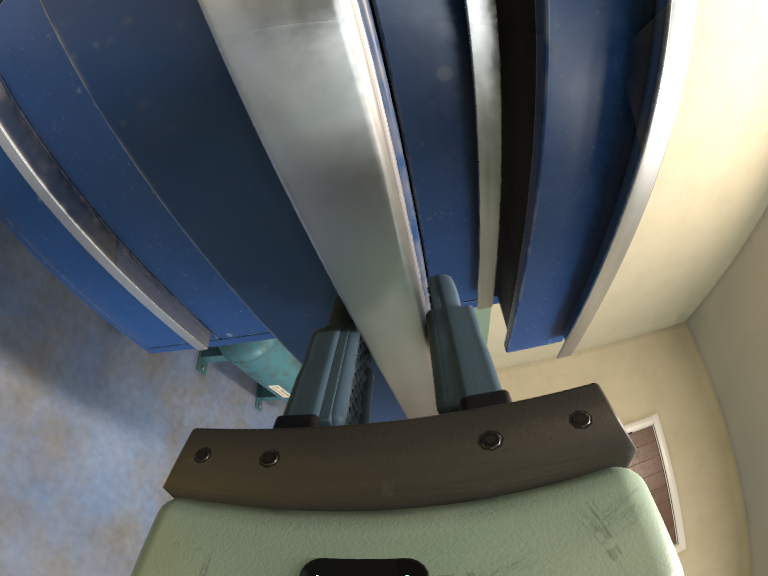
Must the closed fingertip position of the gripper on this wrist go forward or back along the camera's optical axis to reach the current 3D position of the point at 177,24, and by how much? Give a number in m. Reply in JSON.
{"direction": "back", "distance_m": 0.094}

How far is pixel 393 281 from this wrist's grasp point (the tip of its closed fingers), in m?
0.06

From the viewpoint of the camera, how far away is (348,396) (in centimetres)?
9.3

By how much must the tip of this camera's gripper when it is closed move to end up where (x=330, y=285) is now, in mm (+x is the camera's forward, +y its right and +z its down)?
(-1, -30, -11)

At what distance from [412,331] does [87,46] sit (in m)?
0.14

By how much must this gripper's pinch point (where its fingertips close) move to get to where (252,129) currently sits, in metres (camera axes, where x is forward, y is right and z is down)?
(-0.063, -0.046, -0.057)

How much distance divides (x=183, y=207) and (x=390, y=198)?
3.31 inches

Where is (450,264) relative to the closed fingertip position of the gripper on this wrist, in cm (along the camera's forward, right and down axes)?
(30.6, 8.4, -4.2)

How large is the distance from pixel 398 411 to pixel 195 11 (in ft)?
1.06

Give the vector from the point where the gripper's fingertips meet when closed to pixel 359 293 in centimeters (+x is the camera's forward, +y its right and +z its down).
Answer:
(-5.2, -1.4, -0.8)

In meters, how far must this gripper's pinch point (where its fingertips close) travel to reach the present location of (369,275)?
0.06

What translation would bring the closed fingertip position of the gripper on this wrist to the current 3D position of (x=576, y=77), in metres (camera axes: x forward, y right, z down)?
(0.010, 0.114, -0.142)

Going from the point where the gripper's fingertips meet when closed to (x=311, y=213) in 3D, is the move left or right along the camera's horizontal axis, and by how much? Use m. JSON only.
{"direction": "left", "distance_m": 0.023}

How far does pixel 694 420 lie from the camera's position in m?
1.41

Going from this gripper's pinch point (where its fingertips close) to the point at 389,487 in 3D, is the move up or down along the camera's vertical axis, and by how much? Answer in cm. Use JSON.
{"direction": "down", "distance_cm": 2.4}

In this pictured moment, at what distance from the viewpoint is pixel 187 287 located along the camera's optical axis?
0.46 meters

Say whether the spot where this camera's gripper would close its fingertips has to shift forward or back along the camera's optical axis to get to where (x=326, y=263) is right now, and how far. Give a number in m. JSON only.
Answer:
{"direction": "back", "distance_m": 0.063}

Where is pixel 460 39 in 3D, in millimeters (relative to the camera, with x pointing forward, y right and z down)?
(227, 63, -206)

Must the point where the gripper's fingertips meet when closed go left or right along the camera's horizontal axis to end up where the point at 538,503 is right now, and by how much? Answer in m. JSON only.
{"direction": "right", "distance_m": 0.017}

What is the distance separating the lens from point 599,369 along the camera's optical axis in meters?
1.81
